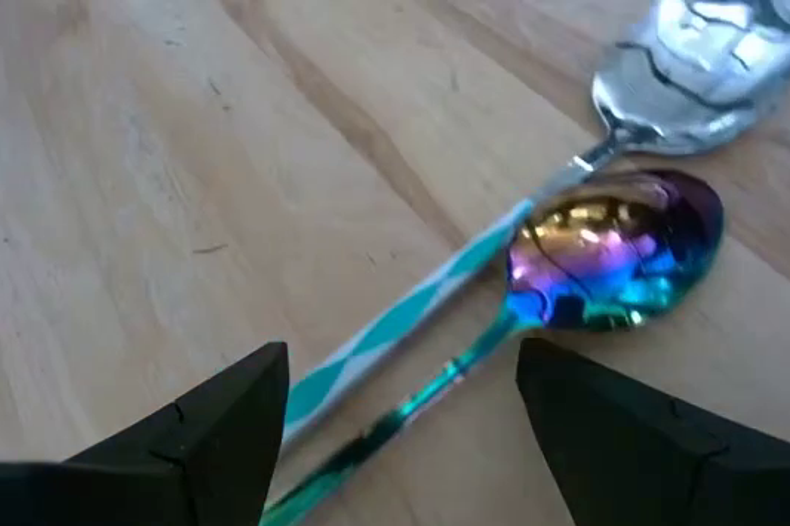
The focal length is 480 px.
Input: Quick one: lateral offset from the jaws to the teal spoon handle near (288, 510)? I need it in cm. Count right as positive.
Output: -2.6
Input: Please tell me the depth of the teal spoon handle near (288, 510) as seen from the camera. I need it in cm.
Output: 11.2
